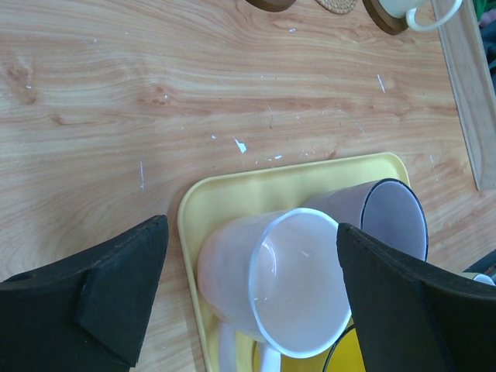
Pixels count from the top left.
Relative to my fingers, the glossy cream ceramic mug seen at (x=408, y=11) is on my right.
The horizontal offset in the image from the tool tip to the white cup seen at (x=271, y=282) is 1.6 cm right.
The along-axis distance from the fingertips to the white cup seen at (x=271, y=282) works out to 2.3 cm.
